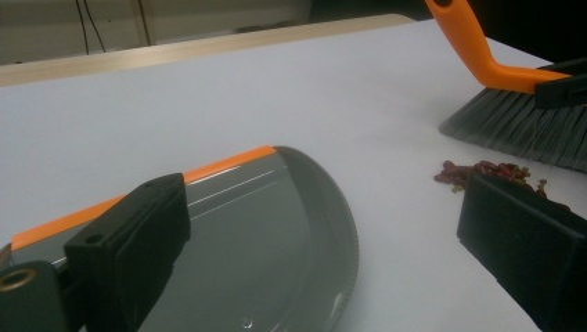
### Quick one: the point at [465, 46] nearer the lens than the grey bristles at [519, 127]?
Yes

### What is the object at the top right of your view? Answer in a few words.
A hand brush

### When you look at this photo, can you tell me which of the two, the dustpan at [277, 228] or the point at [309, 147], is positioned farther away from the camera that took it? Use a full sentence.
Of the dustpan at [277, 228] and the point at [309, 147], the one sitting further away is the point at [309, 147].

### What is the distance between the camera and the point at [22, 97]? Use a full sentence.
The point at [22, 97] lies at roughly 27.0 centimeters from the camera.

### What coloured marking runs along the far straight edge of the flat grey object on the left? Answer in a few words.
An orange stripe

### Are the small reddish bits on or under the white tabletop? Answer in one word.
On

### What's the z-distance of the point at [331, 235] from the camera? Use a full sentence.
The camera is separated from the point at [331, 235] by 18.6 centimeters.

